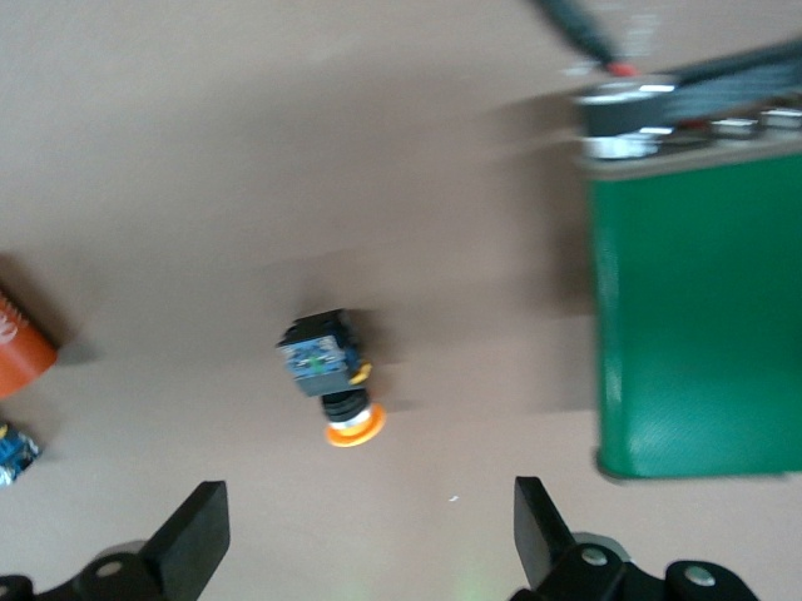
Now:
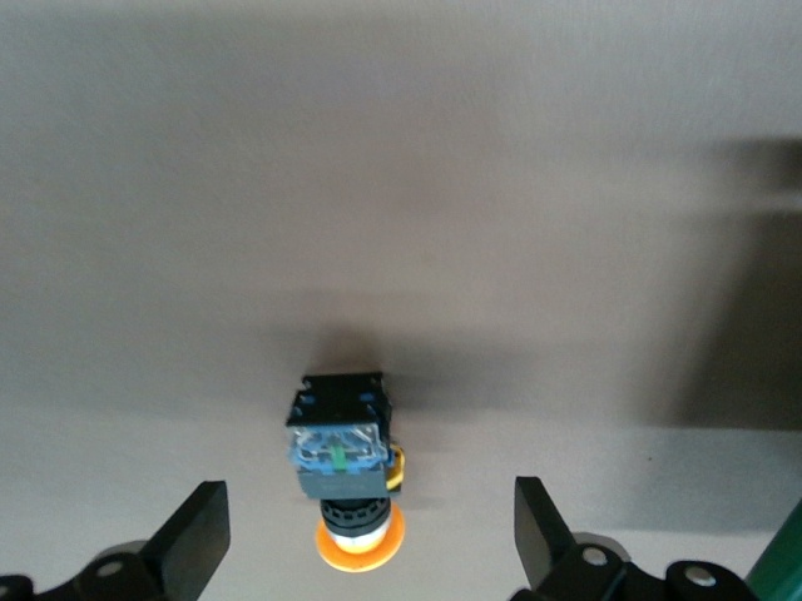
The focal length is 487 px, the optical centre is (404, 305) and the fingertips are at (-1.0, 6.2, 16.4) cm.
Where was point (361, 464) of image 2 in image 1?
[331, 366]
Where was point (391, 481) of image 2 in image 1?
[356, 378]
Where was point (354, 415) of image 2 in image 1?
[318, 332]
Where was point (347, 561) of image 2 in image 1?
[345, 440]
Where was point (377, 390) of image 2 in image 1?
[338, 318]
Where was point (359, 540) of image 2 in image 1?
[349, 423]
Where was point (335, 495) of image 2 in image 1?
[321, 391]
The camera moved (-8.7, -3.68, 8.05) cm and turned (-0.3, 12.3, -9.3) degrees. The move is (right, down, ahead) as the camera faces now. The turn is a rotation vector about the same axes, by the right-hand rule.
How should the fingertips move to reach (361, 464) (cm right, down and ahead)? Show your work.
Match in image 1: (331, 366)
Lens distortion: small
Without the rotation = (331, 366) rotated by (0.3, -12.3, 9.3) degrees = (210, 345)
Disparity in x = 210 − 361 = -151 px
Pixels from centre = 210 − 404 = -194 px
Depth = (focal length × move right − pixels from centre × move ahead) / disparity = (487 × (-8.7) − (-194) × 8.05) / (-151) = (-4236.9 − (-1561.7)) / (-151) = -2675.2 / (-151) = 17.7 cm
Right of the camera = (x − centre x) × depth / focal length = (361 − 404) × 17.7 / 487 = -1.6 cm
Down from the camera = (y − centre y) × depth / focal length = (464 − 305) × 17.7 / 487 = 5.8 cm
From the fingertips = (right, down, depth) − fingertips = (-1.6, 5.8, 17.7) − (-1.0, 6.2, 16.4) = (-0.6, -0.4, 1.3) cm
Would closing now pinch that exact spot? maybe
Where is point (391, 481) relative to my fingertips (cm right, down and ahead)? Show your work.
Match in image 1: (356, 378)
Lens distortion: small
Without the rotation = (356, 378) rotated by (0.3, -12.3, 9.3) degrees = (235, 361)
Disparity in x = 235 − 391 = -156 px
Pixels from centre = 235 − 404 = -169 px
Depth = (focal length × move right − pixels from centre × move ahead) / disparity = (487 × (-8.7) − (-169) × 8.05) / (-156) = (-4236.9 − (-1360.45)) / (-156) = -2876.45 / (-156) = 18.4 cm
Right of the camera = (x − centre x) × depth / focal length = (391 − 404) × 18.4 / 487 = -0.5 cm
Down from the camera = (y − centre y) × depth / focal length = (481 − 305) × 18.4 / 487 = 6.6 cm
From the fingertips = (right, down, depth) − fingertips = (-0.5, 6.6, 18.4) − (-1.0, 6.2, 16.4) = (0.5, 0.4, 2.0) cm
Would closing now pinch that exact spot? no
